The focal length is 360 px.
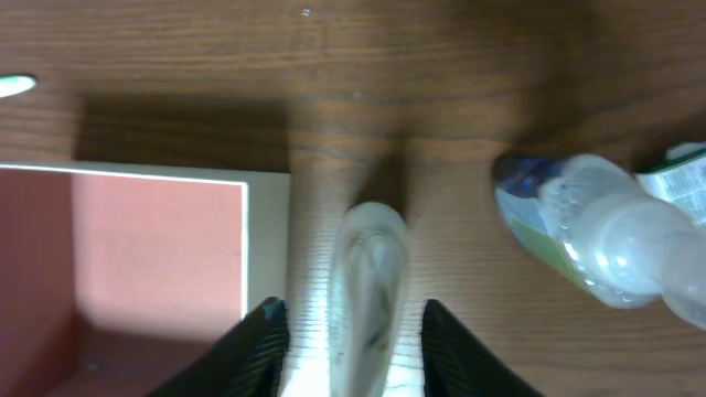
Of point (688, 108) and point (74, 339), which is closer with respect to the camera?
point (688, 108)

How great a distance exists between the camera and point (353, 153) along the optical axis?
276 mm

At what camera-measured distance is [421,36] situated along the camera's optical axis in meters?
0.26

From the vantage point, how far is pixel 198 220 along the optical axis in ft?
0.96

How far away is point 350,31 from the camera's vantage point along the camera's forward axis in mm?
267

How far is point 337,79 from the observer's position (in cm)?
27.1

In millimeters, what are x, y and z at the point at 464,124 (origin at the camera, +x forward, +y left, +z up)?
(267, -86, 54)

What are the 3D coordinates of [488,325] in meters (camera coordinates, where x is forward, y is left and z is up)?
(0.282, -0.110, -0.102)

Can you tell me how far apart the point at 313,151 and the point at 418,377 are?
0.20 metres

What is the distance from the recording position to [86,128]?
11.57 inches

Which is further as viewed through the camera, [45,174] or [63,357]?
[63,357]

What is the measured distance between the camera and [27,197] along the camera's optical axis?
259mm

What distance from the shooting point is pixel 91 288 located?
0.31 m

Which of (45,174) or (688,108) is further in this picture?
(45,174)

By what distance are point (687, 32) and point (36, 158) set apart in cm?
50.9

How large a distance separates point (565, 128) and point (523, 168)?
0.229ft

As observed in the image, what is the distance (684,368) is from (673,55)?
23.3 centimetres

